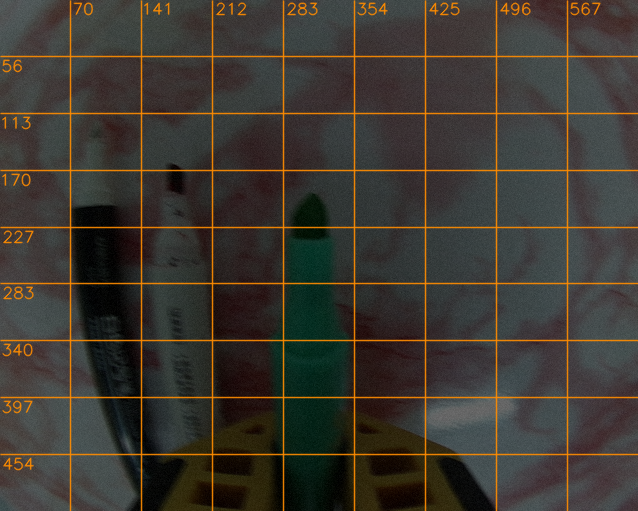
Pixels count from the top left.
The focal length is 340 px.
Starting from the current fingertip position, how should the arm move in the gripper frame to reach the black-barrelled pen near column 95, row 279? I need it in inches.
2.2 left / 1.6 up / 0.4 forward

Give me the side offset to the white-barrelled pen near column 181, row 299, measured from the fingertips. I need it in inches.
1.0 left

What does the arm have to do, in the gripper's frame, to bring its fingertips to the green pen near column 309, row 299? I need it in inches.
0.2 right / 2.0 up / 0.6 back

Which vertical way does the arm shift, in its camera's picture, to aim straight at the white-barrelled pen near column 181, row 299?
up

